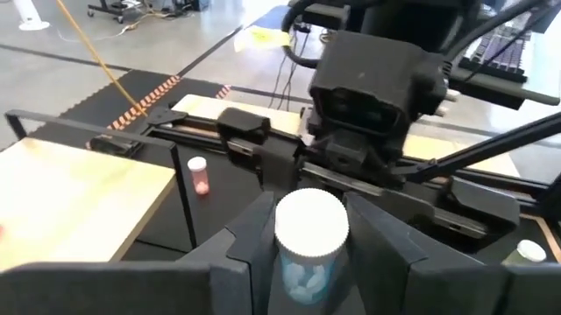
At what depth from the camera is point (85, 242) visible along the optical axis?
0.233 m

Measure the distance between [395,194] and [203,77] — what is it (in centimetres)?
266.9

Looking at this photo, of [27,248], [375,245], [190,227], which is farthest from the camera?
[190,227]

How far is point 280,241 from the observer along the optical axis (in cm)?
9.2

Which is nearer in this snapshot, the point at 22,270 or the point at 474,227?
the point at 22,270

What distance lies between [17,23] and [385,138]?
4686 mm

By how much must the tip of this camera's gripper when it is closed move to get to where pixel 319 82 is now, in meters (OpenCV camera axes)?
(0.009, -0.059, 0.036)

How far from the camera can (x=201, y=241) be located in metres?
0.404

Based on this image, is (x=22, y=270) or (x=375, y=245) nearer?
(x=22, y=270)

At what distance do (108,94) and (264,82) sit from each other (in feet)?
4.223

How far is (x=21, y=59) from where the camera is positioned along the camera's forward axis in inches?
104.08

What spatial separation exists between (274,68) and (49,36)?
253.3cm

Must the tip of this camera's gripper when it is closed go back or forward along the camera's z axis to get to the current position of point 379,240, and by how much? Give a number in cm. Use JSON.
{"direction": "back", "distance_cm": 3.8}

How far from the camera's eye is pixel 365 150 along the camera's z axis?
0.165 meters

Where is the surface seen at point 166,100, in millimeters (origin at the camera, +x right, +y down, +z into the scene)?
(-924, -482, 2259)

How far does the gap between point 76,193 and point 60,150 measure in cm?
8.3

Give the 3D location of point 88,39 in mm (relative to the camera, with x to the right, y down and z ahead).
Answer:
(-2126, -1320, 3068)

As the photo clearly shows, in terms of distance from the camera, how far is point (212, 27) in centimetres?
361.6

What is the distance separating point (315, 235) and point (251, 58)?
3.093 metres

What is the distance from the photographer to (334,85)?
0.465 feet

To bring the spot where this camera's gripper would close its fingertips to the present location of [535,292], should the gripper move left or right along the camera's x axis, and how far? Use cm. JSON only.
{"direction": "right", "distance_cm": 2.1}

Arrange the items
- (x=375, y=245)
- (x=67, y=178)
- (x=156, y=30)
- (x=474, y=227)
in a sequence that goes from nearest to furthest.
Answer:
(x=375, y=245) < (x=474, y=227) < (x=67, y=178) < (x=156, y=30)

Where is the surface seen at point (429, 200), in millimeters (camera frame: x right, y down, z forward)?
(84, 23, 162)

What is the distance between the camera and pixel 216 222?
428 mm

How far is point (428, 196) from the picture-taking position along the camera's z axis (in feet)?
0.544

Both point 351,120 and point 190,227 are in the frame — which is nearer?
point 351,120

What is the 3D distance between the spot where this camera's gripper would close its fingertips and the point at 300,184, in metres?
0.073
